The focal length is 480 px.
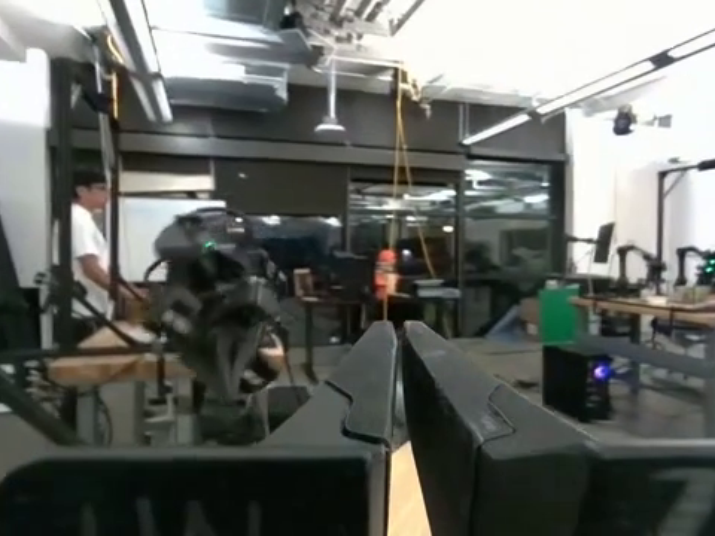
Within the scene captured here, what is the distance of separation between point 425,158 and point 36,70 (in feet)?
9.250

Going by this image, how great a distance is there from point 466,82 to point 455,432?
4.362 m

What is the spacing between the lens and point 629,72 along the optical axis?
335.5cm

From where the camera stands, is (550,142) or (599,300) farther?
(550,142)

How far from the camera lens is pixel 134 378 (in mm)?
1335

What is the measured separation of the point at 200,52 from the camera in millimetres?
3211

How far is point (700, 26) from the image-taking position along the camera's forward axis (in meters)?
2.975

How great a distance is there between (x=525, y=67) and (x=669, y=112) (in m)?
1.454

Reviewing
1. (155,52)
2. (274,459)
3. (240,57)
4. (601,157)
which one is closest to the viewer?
(274,459)

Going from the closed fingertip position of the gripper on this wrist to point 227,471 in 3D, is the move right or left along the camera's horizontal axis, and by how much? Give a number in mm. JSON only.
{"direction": "left", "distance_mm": 20}

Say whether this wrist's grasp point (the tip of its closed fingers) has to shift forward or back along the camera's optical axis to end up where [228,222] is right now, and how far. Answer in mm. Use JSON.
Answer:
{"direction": "forward", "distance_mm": 493}

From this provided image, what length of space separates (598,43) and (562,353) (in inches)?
89.81

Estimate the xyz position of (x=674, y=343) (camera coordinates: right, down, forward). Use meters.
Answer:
(2.024, 0.482, 3.056)

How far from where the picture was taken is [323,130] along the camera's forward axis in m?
3.791

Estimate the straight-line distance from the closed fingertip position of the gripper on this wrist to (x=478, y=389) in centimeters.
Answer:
3.7

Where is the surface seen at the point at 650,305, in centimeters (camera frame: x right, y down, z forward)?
(165.8, 21.6, 271.2)

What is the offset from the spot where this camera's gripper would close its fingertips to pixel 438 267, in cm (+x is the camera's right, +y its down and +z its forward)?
(66.1, -2.3, 389.0)

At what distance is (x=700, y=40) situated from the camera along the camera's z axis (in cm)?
299.1

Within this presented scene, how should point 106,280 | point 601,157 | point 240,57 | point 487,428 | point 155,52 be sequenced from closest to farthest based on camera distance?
point 487,428, point 106,280, point 155,52, point 240,57, point 601,157

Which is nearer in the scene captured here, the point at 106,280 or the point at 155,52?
the point at 106,280

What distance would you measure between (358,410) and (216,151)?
3725 mm

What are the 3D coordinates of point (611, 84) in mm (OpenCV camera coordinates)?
(1858, -1343, 3505)

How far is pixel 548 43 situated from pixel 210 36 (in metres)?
2.403

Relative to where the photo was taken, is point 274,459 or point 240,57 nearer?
point 274,459

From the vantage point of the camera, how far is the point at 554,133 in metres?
4.378

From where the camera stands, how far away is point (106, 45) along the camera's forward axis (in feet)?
10.002

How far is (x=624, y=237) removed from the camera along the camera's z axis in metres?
3.786
